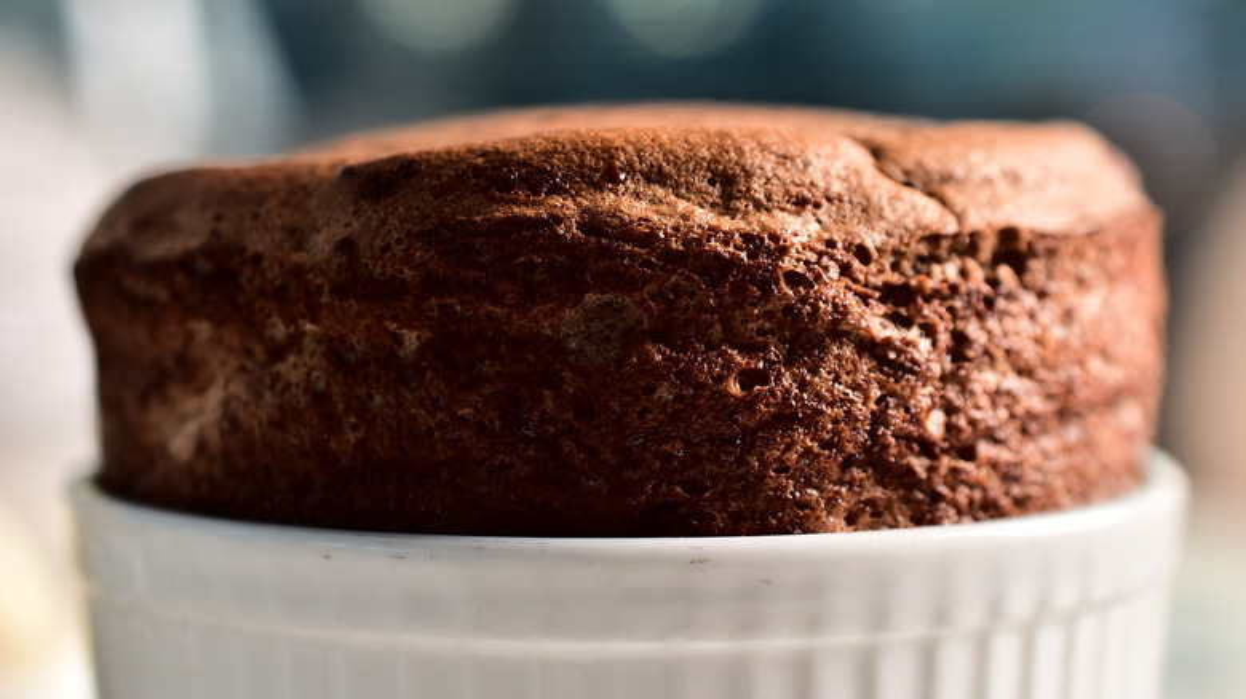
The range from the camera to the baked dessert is 13.4 centimeters.
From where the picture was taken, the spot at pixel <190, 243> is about 14.8 centimeters away.
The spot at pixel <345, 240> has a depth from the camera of 13.9 centimeters.
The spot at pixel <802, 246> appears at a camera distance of 13.6 centimeters.
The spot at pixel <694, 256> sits 13.3 centimeters from the camera.
